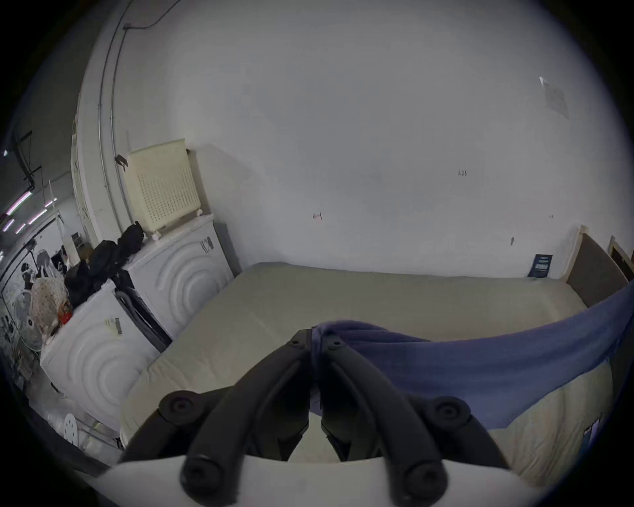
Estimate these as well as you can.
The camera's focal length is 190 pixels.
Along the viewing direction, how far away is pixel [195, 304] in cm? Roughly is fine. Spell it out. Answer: eighty-five centimetres
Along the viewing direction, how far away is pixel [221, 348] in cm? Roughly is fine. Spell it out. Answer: fifty-six centimetres
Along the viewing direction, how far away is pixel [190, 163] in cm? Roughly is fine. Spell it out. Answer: ninety-five centimetres
